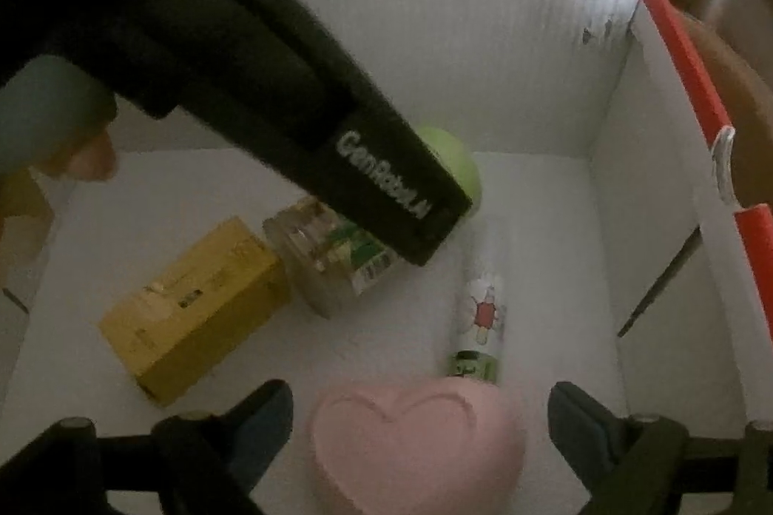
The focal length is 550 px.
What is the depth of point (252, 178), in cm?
25.5
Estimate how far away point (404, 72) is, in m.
0.228
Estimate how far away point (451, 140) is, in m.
0.216
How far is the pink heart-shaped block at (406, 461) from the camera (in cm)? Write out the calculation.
Real size ≈ 6.6 cm
Endpoints: (314, 469), (524, 452)
Apparent size = √((524 − 314)² + (469 − 452)²) = 211 px
Distance = focal length × real size / apparent size = 550 × 6.6 / 211 = 17.2 cm
